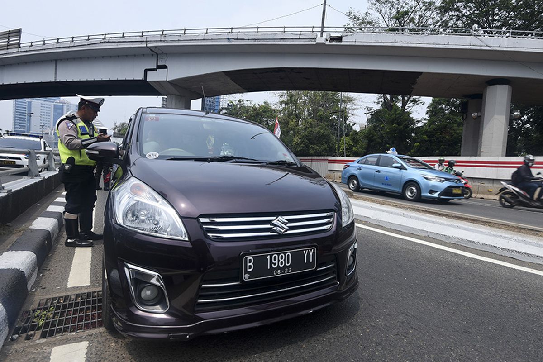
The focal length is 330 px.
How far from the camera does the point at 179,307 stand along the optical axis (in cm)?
174

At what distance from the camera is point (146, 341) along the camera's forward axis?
1.88 meters

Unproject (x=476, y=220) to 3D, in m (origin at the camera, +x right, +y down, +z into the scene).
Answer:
(3.76, 0.73, 6.05)

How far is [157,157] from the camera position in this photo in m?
2.57

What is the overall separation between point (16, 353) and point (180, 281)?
1.10 meters

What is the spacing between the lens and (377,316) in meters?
2.45

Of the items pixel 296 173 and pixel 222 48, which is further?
pixel 222 48

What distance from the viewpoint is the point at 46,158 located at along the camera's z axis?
33.6 ft

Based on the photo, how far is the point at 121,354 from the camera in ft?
6.27

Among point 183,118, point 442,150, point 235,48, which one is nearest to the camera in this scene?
point 183,118

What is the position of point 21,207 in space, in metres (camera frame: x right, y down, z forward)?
(-3.82, 0.40, 5.05)

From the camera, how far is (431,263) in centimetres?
370

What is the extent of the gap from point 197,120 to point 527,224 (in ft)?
24.5

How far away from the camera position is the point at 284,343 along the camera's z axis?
2039mm

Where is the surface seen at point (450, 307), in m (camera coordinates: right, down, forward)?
(1.44, 1.02, 2.65)

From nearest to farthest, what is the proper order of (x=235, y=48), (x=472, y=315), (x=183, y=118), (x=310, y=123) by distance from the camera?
(x=472, y=315)
(x=183, y=118)
(x=235, y=48)
(x=310, y=123)

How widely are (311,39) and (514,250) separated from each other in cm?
1761

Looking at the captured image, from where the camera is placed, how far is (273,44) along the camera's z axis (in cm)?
1972

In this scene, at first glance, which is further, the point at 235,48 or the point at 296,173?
the point at 235,48

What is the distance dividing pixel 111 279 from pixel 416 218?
17.0 feet

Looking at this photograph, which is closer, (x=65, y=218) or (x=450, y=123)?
(x=65, y=218)

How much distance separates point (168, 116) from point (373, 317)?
258cm

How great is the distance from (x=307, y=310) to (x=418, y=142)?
33.0m
